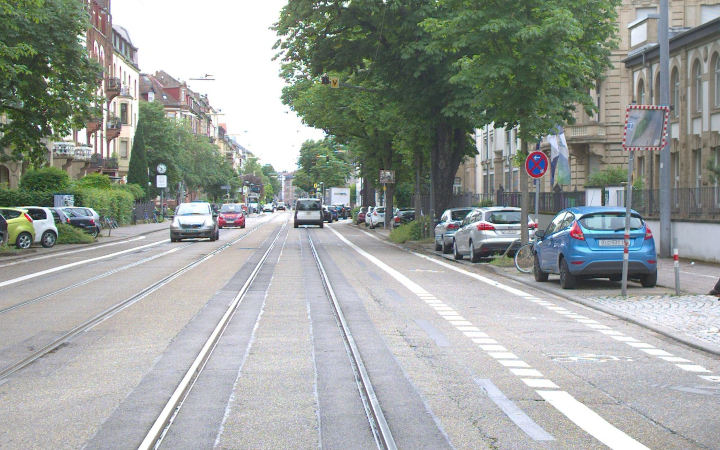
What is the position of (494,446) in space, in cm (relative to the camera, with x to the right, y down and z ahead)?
(84, 139, 875)

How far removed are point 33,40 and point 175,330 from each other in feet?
110

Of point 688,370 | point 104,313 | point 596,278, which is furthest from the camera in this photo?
point 596,278

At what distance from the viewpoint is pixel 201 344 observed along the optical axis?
1458cm

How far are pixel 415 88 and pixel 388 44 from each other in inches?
216

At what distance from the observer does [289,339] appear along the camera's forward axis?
15046 millimetres

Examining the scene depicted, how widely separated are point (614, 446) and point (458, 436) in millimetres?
1001

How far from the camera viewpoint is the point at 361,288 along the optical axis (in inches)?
944

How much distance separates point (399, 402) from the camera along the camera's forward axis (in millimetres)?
10489

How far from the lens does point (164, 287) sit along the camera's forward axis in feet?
79.1

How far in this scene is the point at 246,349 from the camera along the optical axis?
14.1m

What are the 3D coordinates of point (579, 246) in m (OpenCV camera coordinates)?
(3.86, 0.37, 24.44)

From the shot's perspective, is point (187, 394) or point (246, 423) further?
point (187, 394)

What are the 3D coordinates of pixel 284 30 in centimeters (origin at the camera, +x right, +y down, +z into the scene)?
(-294, -753, 5384)

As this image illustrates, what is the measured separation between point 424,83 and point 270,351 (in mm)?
37263

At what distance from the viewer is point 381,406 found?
10.2 meters

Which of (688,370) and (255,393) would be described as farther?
(688,370)

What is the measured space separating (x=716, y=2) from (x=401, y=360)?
205 feet

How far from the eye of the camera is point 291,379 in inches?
460

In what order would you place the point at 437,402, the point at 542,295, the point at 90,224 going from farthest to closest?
the point at 90,224 → the point at 542,295 → the point at 437,402

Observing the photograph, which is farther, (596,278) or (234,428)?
(596,278)

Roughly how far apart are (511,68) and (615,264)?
867cm

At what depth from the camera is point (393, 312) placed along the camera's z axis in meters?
19.0
